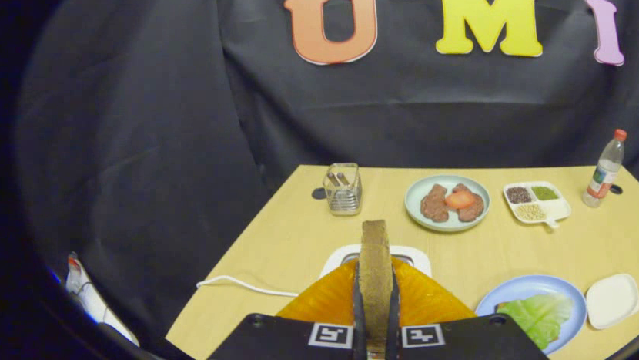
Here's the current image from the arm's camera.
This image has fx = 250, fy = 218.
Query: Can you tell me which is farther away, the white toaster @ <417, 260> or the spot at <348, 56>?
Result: As for the white toaster @ <417, 260> and the spot at <348, 56>, the farther away is the spot at <348, 56>.
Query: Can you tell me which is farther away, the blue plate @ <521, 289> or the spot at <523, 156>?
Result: As for the blue plate @ <521, 289> and the spot at <523, 156>, the farther away is the spot at <523, 156>.
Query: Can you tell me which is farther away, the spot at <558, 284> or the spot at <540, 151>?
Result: As for the spot at <558, 284> and the spot at <540, 151>, the farther away is the spot at <540, 151>.
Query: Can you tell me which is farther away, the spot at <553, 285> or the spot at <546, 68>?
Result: As for the spot at <553, 285> and the spot at <546, 68>, the farther away is the spot at <546, 68>.
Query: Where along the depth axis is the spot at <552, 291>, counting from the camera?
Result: The depth of the spot at <552, 291> is 22.9 cm.
